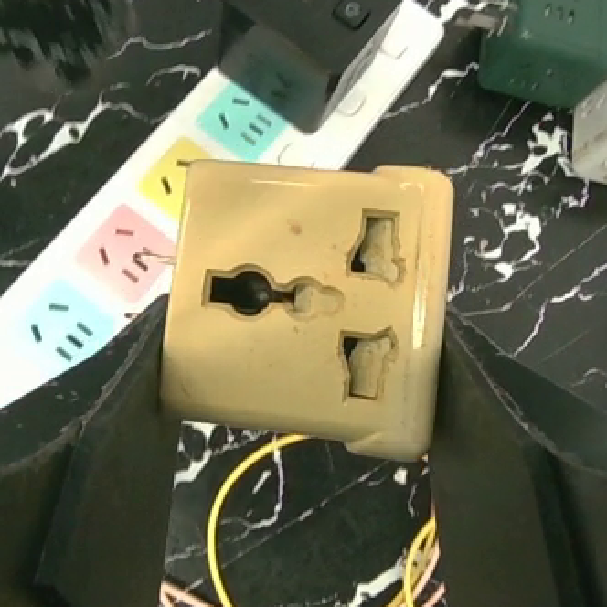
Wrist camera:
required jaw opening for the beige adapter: 43 millimetres.
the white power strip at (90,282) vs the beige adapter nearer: The beige adapter.
